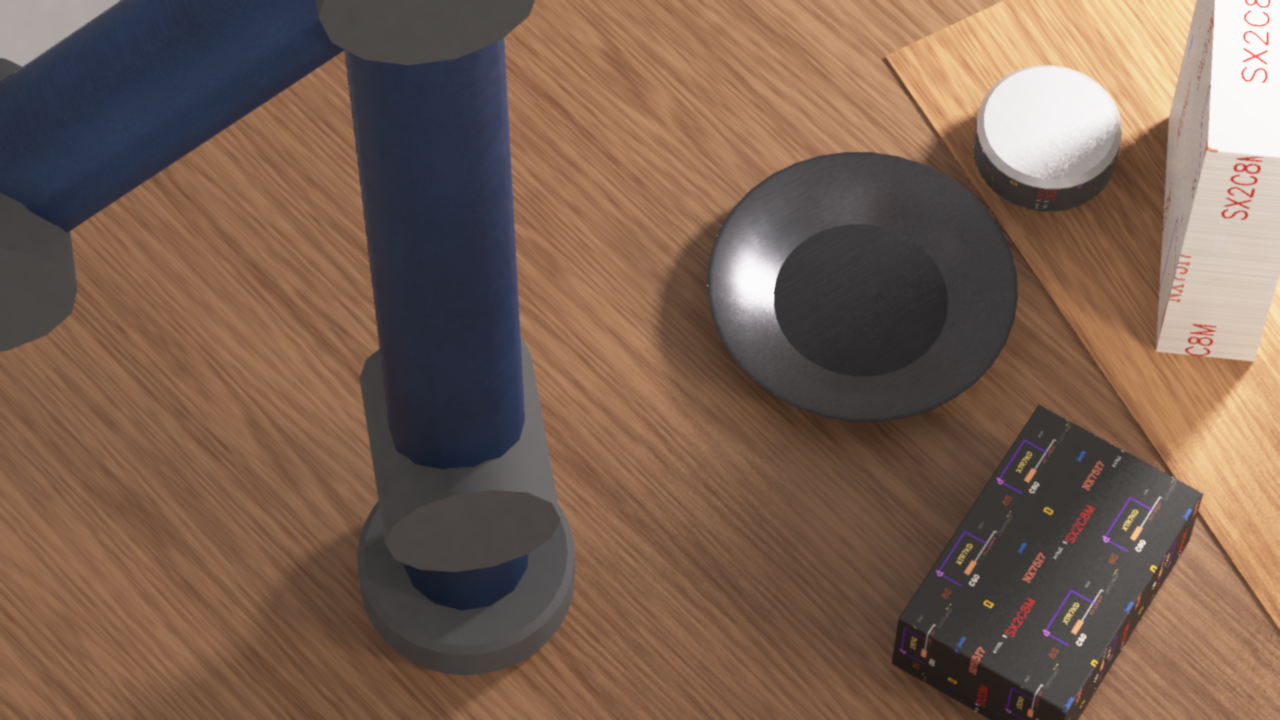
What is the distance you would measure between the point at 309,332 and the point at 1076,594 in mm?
473

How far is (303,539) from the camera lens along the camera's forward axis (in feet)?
7.483

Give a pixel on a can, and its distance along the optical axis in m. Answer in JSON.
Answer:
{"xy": [1047, 138], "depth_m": 2.368}

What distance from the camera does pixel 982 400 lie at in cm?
232.7

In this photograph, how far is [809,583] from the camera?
2.271 meters

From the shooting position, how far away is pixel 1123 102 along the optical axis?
2.422m

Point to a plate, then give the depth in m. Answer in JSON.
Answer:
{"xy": [862, 286], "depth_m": 2.358}

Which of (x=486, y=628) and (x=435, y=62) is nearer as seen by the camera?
(x=435, y=62)

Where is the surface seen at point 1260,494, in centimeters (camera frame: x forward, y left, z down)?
(229.7, -35.1, 7.6)

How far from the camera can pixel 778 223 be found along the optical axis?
2369mm

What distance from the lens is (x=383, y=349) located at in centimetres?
200.4

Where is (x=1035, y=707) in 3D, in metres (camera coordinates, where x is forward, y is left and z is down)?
(2.186, -0.213, 0.187)

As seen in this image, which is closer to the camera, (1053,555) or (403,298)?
(403,298)

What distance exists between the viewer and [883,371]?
2.331 metres

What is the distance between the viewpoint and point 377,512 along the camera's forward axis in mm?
2250

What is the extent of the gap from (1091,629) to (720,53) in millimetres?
455

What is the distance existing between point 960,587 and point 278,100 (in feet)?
1.722

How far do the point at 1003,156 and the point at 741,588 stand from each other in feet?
1.001
